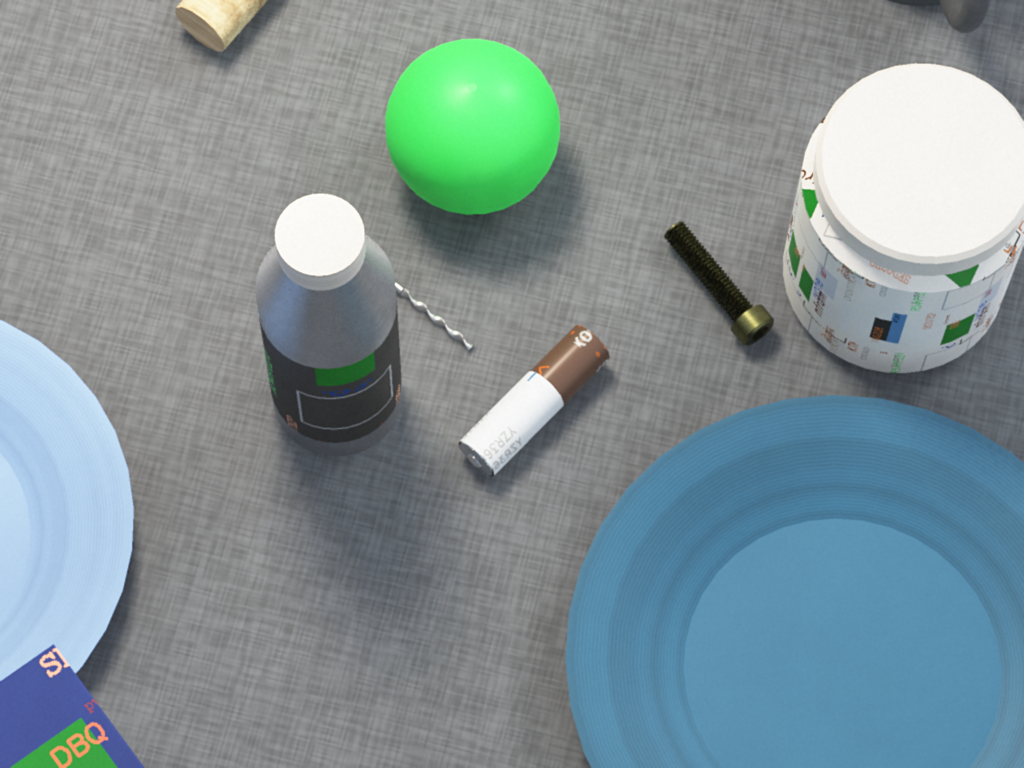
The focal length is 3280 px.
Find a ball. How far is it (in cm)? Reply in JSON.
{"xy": [472, 126], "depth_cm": 121.7}
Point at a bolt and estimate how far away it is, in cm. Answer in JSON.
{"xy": [720, 286], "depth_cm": 125.0}
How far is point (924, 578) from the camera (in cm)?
121.7
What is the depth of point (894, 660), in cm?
120.5
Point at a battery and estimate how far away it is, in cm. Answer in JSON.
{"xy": [534, 400], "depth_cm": 122.6}
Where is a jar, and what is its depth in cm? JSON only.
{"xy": [907, 218], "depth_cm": 116.0}
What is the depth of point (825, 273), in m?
1.195
